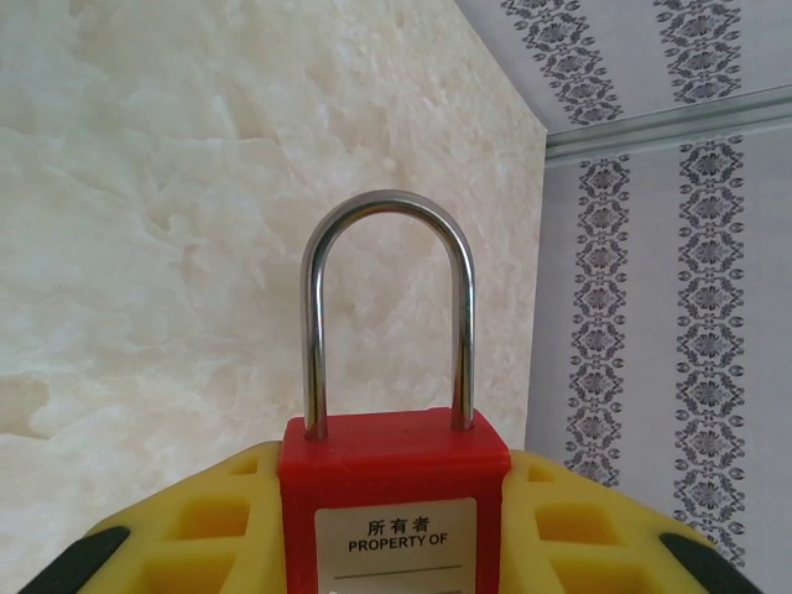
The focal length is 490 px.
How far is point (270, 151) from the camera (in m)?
0.307
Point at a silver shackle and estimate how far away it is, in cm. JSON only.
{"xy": [384, 201], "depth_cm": 7.7}
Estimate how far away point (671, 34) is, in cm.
52.7
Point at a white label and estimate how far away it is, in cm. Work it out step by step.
Pixel: (408, 547)
Edge pixels: (317, 546), (475, 546)
Size in the image = 475 − 317 = 158 px
Physical size ≈ 2.0 cm
Depth = focal length × physical size / size in the image = 490 × 2.0 / 158 = 6.2 cm
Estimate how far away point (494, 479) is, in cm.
7.7
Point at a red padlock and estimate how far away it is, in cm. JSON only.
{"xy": [391, 494], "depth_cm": 7.8}
